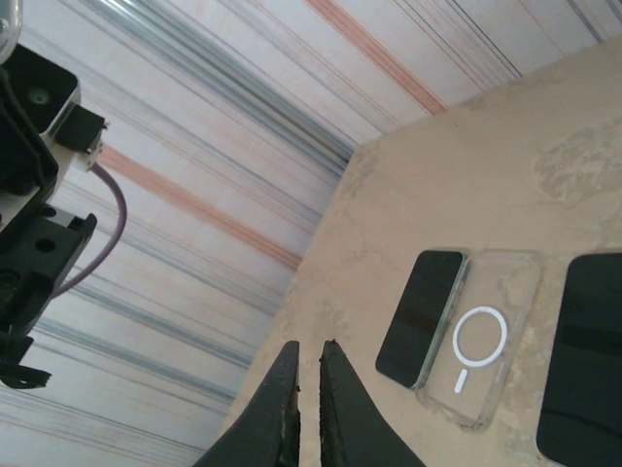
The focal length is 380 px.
(1) Need the closer of the spot at pixel (253, 415) and the spot at pixel (77, 68) to the camera. Reply in plain English.
Solution: Looks like the spot at pixel (253, 415).
(2) I'd like the distance from the camera to the spot at pixel (242, 333). Reply in plain English.
Solution: Depth: 77.1cm.
(3) Find out if the spot at pixel (54, 432) is farther than 30cm from the camera
Return a boolean.
Solution: true
(4) Distance, the spot at pixel (242, 333) to the spot at pixel (535, 123)? Reply in plain English.
Solution: It comes to 61.5cm.
(5) Which is more close to camera, the spot at pixel (535, 123) or the spot at pixel (588, 342)? Reply in plain English.
Solution: The spot at pixel (588, 342), it seems.
(6) Tell me how far it is between the spot at pixel (253, 415) and the spot at pixel (77, 68). Reply in plain English.
Solution: Estimated: 77.9cm.
